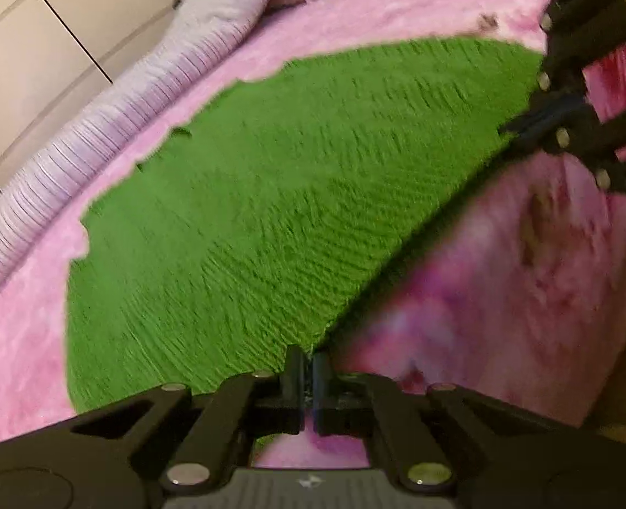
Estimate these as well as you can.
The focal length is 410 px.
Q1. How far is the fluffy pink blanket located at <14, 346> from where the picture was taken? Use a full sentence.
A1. The fluffy pink blanket located at <14, 346> has a depth from the camera of 42.7 cm.

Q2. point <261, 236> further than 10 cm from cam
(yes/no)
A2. yes

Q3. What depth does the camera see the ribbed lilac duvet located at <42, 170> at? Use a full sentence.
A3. Looking through the camera, the ribbed lilac duvet located at <42, 170> is about 73.2 cm away.

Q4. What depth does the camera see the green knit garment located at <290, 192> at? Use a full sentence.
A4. The range from the camera to the green knit garment located at <290, 192> is 24.8 cm.

